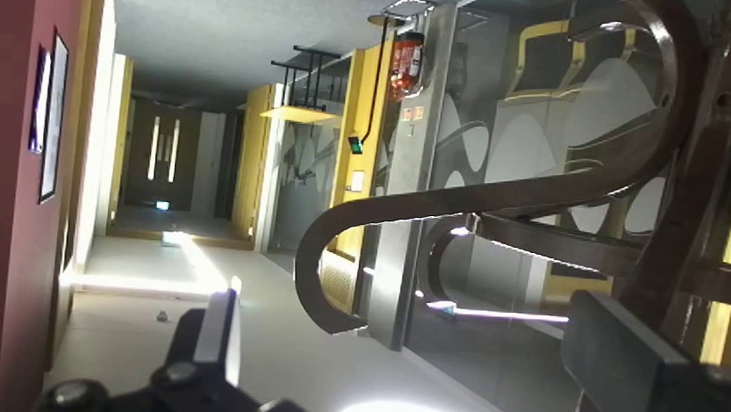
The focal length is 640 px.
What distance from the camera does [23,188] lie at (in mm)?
1927

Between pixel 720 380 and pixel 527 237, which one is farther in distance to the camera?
pixel 527 237

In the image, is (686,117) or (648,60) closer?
(686,117)

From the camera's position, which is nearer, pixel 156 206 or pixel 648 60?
pixel 648 60

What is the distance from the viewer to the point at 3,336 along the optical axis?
1.873 meters

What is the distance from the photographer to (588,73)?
4.286m

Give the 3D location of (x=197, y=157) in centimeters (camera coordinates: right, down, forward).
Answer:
(-212.2, -61.2, 786.9)

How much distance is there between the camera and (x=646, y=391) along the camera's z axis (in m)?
0.136

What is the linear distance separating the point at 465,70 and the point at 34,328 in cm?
385.9

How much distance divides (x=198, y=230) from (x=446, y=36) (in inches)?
155.24

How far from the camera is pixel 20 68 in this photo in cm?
177.1

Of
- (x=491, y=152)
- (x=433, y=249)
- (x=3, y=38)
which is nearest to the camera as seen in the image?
(x=433, y=249)

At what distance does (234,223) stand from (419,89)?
342.8 cm

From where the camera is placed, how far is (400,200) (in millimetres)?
451

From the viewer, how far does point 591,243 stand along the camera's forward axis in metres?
0.383

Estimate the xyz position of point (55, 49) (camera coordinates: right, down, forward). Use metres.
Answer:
(-1.179, -0.597, 2.334)

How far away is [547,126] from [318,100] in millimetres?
3442

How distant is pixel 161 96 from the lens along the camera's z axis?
768.7cm

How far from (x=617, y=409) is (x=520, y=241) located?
0.287 meters

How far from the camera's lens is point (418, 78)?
19.075 ft

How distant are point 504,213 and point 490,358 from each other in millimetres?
4575

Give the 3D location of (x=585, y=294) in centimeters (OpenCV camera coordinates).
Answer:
(5.2, 2.1, 15.7)

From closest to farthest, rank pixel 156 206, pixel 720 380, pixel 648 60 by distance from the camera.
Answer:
pixel 720 380 < pixel 648 60 < pixel 156 206
